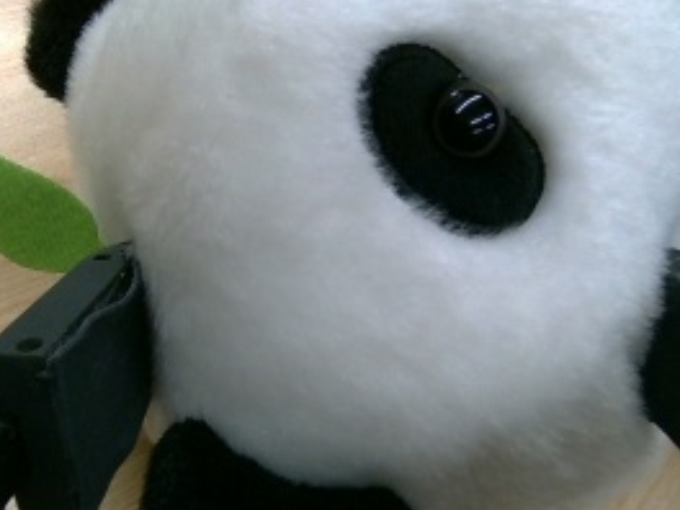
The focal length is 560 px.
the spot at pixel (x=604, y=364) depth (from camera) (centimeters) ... 7.6
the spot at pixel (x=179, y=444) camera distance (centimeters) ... 7.7
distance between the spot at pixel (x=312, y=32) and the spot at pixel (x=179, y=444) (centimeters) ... 5.7
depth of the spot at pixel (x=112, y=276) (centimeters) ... 8.0
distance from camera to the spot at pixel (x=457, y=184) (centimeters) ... 7.2
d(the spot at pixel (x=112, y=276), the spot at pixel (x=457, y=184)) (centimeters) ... 5.0
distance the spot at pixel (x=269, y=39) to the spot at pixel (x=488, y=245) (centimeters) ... 3.7
